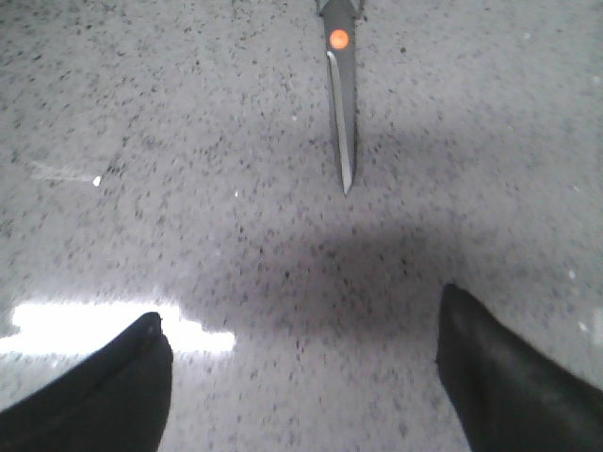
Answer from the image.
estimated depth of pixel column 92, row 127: 0.241 m
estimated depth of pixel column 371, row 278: 0.249 m
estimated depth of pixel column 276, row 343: 0.242 m
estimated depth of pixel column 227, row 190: 0.245 m
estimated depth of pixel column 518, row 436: 0.080 m
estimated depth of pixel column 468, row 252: 0.254 m
